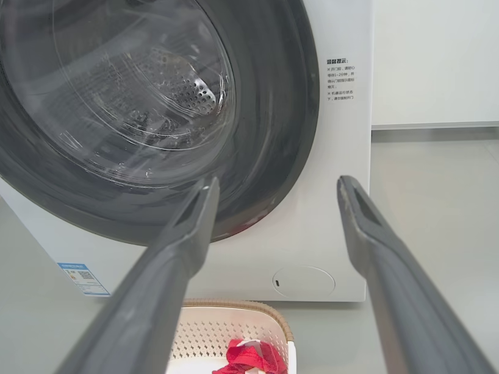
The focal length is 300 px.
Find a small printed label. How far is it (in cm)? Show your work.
Pixel: (341, 71)
Edges: (340, 58), (340, 100)
Size in the image = 100 - 58 = 42 px
True size ≈ 4.8 cm
Depth = focal length × true size / size in the image = 300 × 4.8 / 42 = 34.3 cm
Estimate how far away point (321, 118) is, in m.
0.379
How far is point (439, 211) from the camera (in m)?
0.819
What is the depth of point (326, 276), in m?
0.547
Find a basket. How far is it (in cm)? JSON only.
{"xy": [216, 321], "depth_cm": 51.0}
